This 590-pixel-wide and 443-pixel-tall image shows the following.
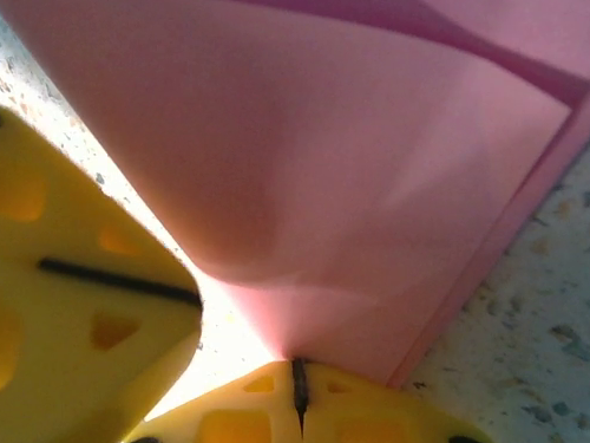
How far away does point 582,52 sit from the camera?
0.041 meters

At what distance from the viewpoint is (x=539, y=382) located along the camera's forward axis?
0.063 m

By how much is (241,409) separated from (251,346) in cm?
2.9

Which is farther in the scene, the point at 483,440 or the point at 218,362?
the point at 218,362

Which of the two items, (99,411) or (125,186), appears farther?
(125,186)

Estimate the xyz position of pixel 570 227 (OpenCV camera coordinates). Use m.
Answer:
(0.030, 0.001, 0.050)

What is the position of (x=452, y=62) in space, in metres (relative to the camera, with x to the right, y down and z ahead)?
(0.017, -0.017, 0.048)

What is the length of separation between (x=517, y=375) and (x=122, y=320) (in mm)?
53

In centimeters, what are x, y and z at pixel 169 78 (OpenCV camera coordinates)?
(-2.0, -2.3, 7.3)

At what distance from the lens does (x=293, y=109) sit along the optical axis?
62mm

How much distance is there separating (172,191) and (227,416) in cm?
4.1

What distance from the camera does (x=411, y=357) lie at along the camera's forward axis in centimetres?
7.3

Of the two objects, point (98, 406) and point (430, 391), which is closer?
point (98, 406)

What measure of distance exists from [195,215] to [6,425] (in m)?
0.051

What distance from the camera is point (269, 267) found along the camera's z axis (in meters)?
0.081

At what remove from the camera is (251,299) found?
8.9 cm

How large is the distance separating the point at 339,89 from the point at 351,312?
36mm

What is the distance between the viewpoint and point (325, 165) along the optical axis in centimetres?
6.4

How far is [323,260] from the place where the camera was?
0.239 feet

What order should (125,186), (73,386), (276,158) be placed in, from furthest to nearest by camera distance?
(125,186) > (276,158) > (73,386)

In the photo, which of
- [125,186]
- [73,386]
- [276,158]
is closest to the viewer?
[73,386]

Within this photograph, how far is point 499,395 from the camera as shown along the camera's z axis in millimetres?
68

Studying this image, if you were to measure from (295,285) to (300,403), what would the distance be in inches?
0.74
